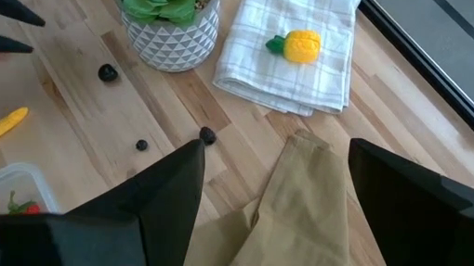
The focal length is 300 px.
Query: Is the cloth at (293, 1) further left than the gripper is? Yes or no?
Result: No.
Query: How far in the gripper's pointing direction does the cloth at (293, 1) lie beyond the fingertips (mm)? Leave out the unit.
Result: 441
